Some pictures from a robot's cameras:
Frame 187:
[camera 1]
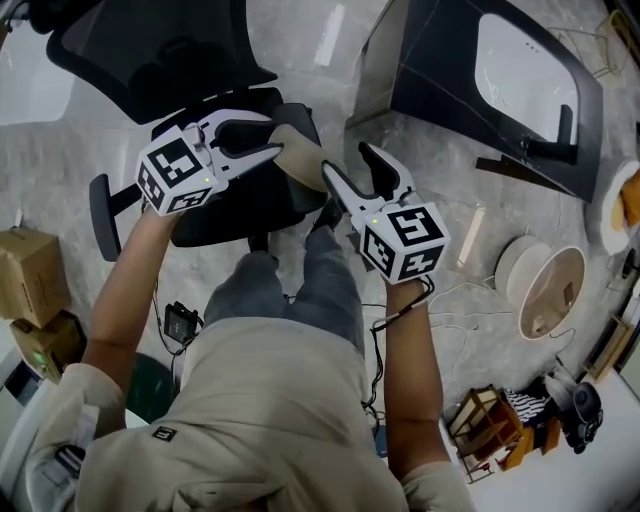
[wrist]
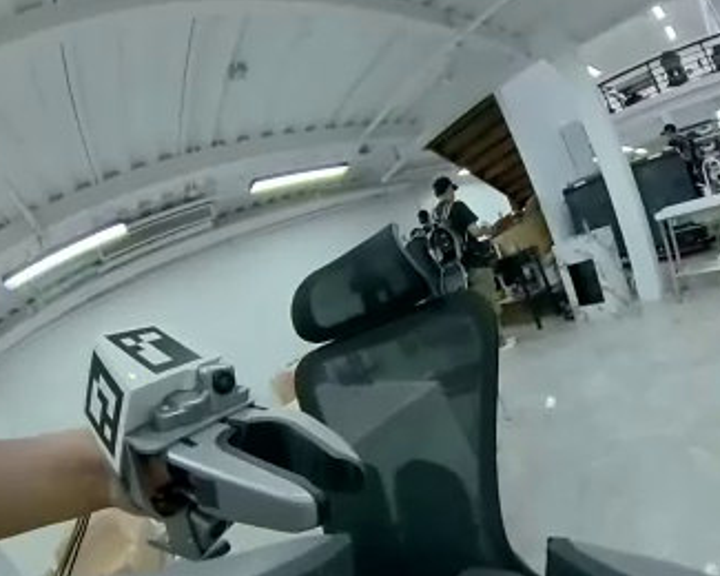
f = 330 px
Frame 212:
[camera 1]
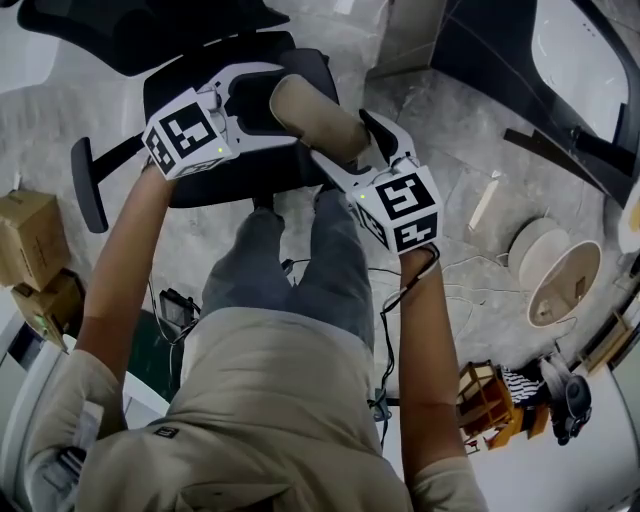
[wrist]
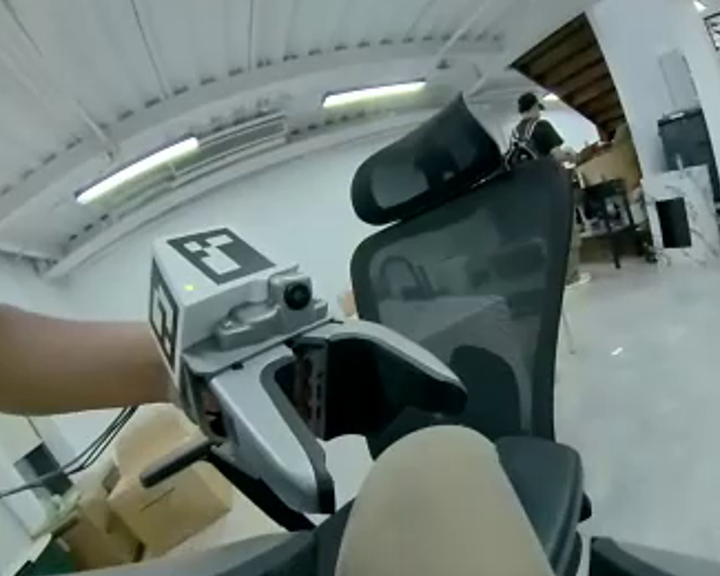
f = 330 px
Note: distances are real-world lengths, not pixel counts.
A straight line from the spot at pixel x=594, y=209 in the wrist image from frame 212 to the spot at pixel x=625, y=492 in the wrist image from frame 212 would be 10.5 ft long.
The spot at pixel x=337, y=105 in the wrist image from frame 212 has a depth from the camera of 14.3 ft.
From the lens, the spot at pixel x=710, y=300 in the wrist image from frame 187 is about 5.9 ft away.
